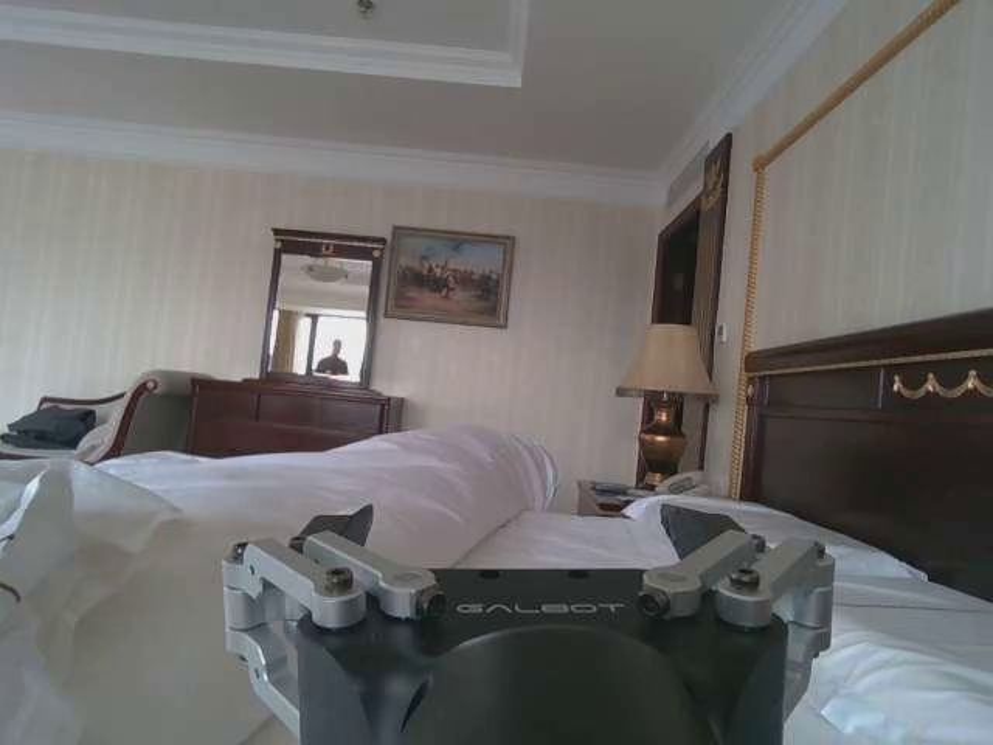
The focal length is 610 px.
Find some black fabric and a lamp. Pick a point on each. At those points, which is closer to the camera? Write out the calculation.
Black fabric: pixel (53, 427), depth ≈ 338.5 cm
Lamp: pixel (667, 371), depth ≈ 254.5 cm
Depths: 254.5 < 338.5
Answer: lamp
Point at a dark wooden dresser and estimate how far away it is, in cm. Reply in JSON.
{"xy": [242, 418], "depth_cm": 347.5}
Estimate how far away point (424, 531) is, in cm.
109.7
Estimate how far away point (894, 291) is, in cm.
151.0
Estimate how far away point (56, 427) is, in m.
3.394
